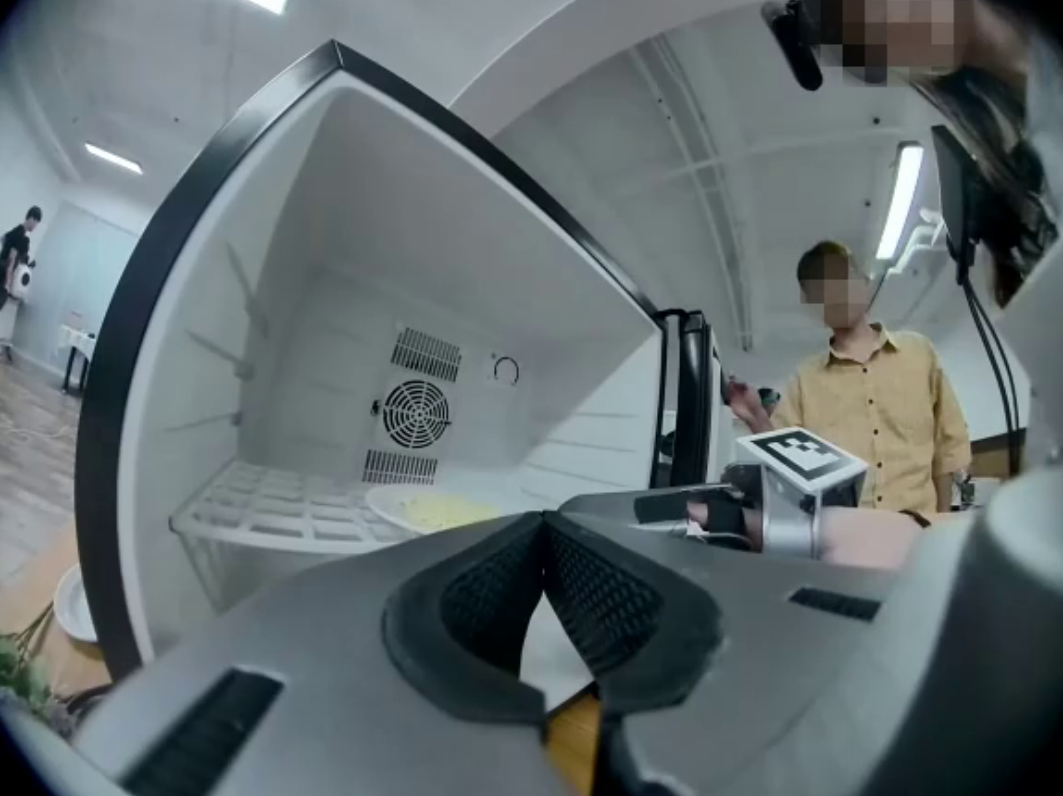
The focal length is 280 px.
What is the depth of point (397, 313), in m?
0.298
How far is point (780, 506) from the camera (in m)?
0.097
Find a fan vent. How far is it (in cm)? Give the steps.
Pixel: (415, 410)
Endpoints: (382, 414), (449, 414)
Span in the image = 449 - 382 = 67 px
Actual span ≈ 7.9 cm
Distance = focal length · actual span / span in the image = 280 · 7.9 / 67 = 33.0 cm
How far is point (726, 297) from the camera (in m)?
3.266
